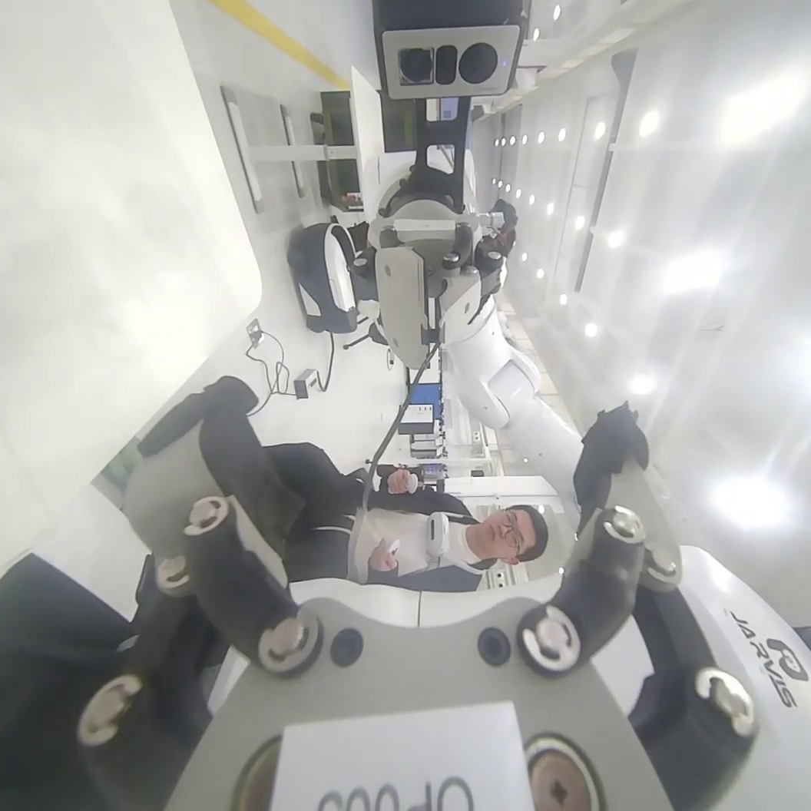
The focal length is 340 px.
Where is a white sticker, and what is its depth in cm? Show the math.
Pixel: (460, 759)
Edges: (280, 756), (524, 756)
Apparent size = 524 - 280 = 244 px
Real size: about 3.4 cm
Depth = focal length * real size / apparent size = 340 * 3.4 / 244 = 4.7 cm
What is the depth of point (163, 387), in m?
0.352
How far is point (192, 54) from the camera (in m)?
1.365
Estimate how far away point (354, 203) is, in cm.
269.5
